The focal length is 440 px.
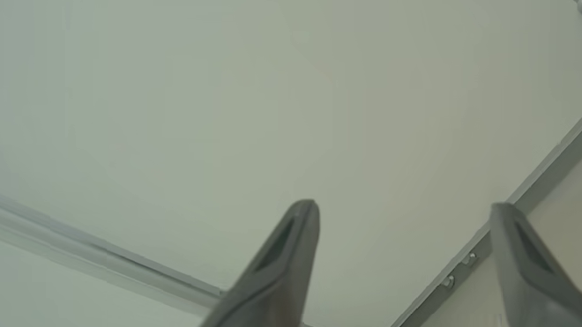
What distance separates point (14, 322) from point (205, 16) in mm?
637

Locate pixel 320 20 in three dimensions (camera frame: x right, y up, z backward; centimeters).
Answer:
(5.3, 24.6, -75.8)

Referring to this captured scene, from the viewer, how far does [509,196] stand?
0.831 metres

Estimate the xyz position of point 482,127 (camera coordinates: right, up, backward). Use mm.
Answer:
(368, 71, -782)

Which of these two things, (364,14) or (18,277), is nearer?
(364,14)

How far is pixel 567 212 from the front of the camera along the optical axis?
751 mm

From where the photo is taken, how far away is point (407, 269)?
978 mm

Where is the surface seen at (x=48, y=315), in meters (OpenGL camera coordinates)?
(-0.439, -0.281, -0.886)

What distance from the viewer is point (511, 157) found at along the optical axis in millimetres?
797

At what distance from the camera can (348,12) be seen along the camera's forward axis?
74.2 cm

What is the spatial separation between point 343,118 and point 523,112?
345 mm

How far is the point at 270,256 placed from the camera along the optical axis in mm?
95

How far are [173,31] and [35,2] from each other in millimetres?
236

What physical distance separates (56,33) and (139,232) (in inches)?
17.21

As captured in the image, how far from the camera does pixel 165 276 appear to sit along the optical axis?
1.072 metres

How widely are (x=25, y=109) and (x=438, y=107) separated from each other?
2.626 feet

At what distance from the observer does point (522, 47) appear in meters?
0.700

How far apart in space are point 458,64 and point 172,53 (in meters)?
0.514

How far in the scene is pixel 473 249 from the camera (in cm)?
100.4

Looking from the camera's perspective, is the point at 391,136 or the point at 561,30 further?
the point at 391,136

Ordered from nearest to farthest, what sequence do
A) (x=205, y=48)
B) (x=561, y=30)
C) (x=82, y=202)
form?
(x=561, y=30) < (x=205, y=48) < (x=82, y=202)

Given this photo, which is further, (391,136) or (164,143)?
(164,143)

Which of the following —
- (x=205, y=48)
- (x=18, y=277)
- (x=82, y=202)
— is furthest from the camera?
(x=82, y=202)
